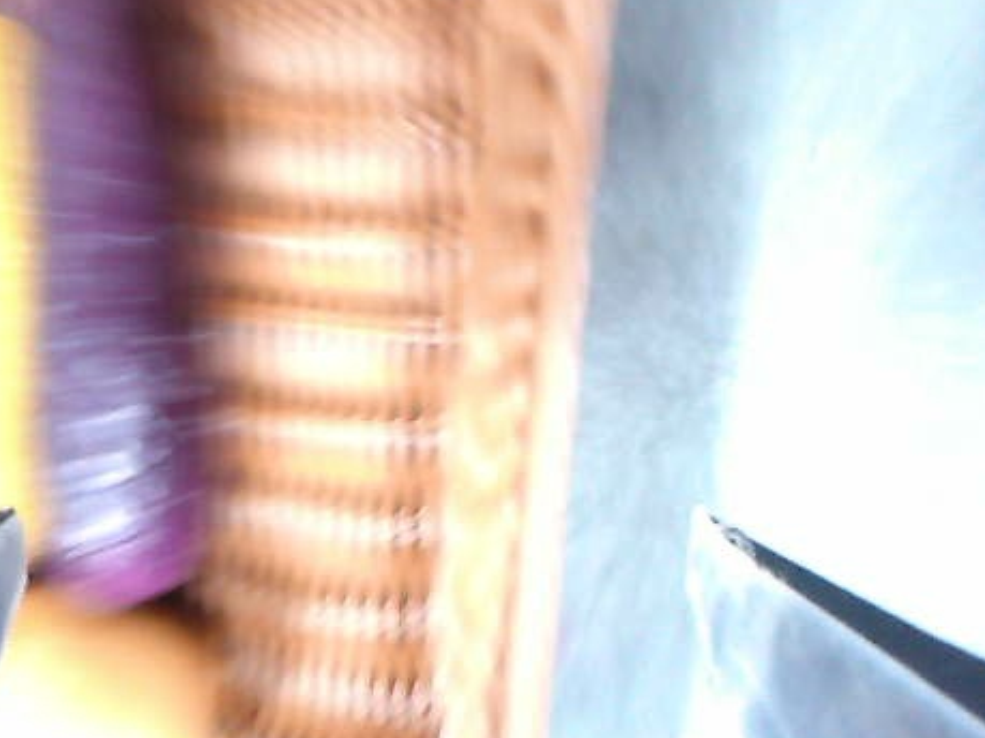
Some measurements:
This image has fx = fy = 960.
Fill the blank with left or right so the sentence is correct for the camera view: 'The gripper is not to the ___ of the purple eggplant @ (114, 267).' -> Left.
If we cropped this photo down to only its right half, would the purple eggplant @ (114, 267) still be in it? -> No.
